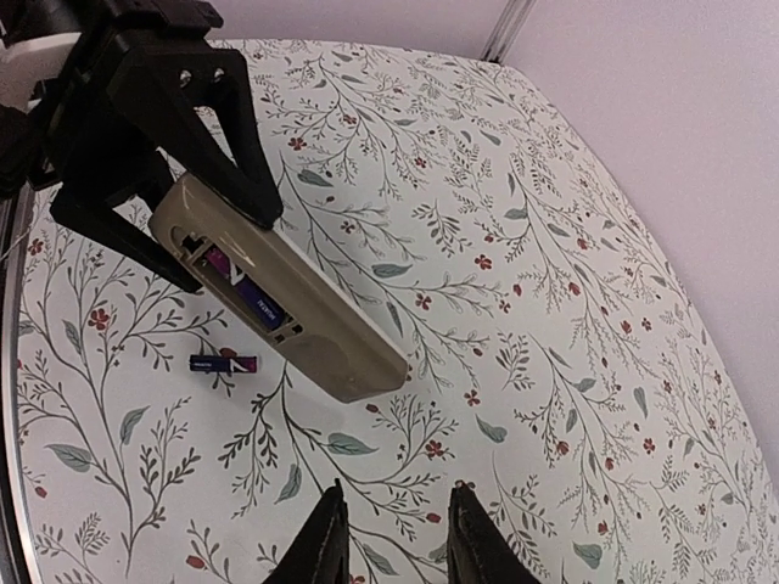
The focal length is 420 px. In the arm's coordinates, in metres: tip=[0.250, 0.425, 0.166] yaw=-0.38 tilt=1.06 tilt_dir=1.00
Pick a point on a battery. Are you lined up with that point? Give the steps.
Battery: at (272, 315)
Going straight down, the gripper lands at: (315, 519)
Offset right in the picture ≈ -0.036 m
Offset up in the picture ≈ 0.077 m
Picture right, in the arm's axes = (cos(yaw), sin(yaw)) = (cos(-0.38), sin(-0.38)) = (0.929, -0.371)
Picture up, in the arm's axes = (-sin(yaw), cos(yaw)) = (0.371, 0.929)
Move = offset right · picture right + offset up · picture up = -0.036 · (0.929, -0.371) + 0.077 · (0.371, 0.929) = (-0.005, 0.085) m
New position = tip + move = (0.250, 0.425) + (-0.005, 0.085) = (0.245, 0.510) m
Distance to move = √((-0.005)² + 0.085²) = 0.085 m
Lined up (within 0.02 m)? 0.085 ≥ 0.02, so no
